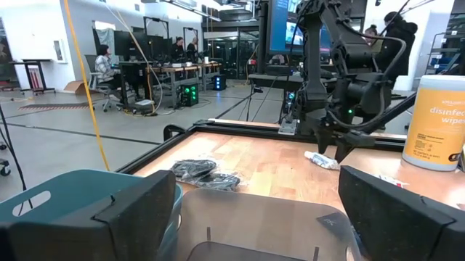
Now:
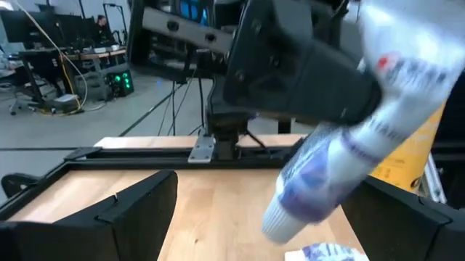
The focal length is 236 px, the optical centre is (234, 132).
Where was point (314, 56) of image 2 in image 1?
moved
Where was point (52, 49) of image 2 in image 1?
[142, 62]
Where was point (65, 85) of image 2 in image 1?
[145, 92]
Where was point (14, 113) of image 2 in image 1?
[105, 110]
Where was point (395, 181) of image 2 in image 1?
[436, 153]
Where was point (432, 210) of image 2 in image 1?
on the gripper
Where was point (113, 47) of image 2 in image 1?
[187, 63]
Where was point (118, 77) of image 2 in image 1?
[187, 89]
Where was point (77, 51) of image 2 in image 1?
[159, 65]
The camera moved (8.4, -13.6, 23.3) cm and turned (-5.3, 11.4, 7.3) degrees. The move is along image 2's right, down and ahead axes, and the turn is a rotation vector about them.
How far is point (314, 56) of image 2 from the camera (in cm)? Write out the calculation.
Same point in image 1: it moved, so can't triangulate
Depth by eye ≈ 8.3 cm
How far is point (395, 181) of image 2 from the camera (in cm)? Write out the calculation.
Same point in image 1: (436, 153)
Lens distortion: small
Corrected for the turn = (436, 153) rotated by (5.3, -11.4, -7.3) degrees = (365, 110)
Shift in y = 110 - 181 = -71 px
Pixels from centre = 110 - 132 = -22 px
Depth = (focal length × move down - pixels from centre × move ahead) / shift = (236 × (-13.6) - (-22) × 23.3) / (-71) = (-3209.6 - (-512.6)) / (-71) = -2697 / (-71) = 38.0 cm
